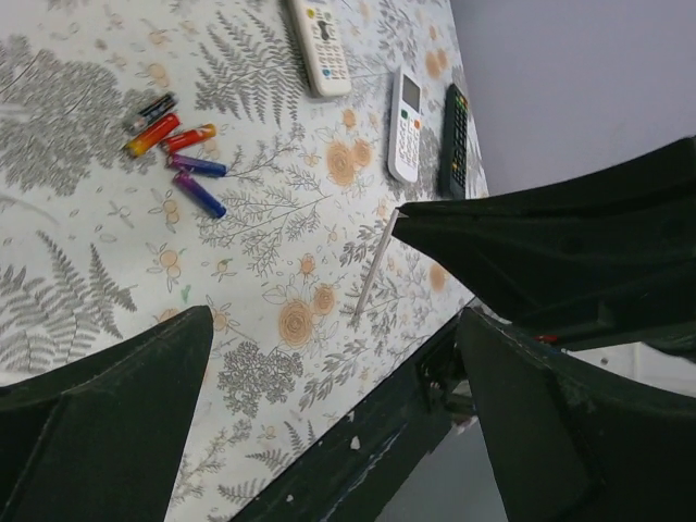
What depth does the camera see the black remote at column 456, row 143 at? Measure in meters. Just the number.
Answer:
0.600
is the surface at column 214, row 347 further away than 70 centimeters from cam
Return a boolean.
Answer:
False
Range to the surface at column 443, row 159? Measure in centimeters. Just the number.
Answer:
59.4
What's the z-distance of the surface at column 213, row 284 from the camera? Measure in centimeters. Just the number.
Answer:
31.9
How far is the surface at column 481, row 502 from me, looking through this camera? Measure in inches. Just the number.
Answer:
24.5
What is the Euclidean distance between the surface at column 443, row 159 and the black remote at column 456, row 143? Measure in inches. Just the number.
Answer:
1.3
